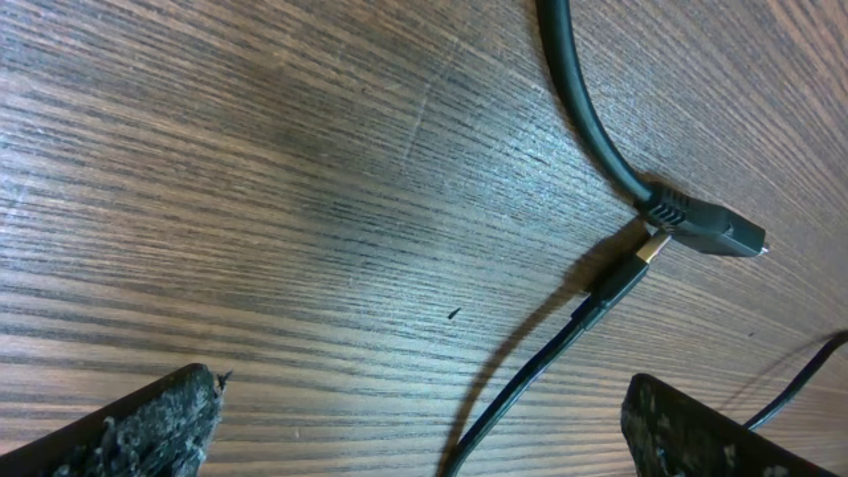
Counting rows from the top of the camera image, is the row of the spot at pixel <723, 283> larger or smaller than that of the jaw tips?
smaller
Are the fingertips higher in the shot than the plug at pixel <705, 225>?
no
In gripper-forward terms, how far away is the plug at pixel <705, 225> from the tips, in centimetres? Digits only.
4.7
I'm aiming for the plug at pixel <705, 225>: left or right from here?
right
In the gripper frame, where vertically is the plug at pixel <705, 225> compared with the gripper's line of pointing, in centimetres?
up: 1.9
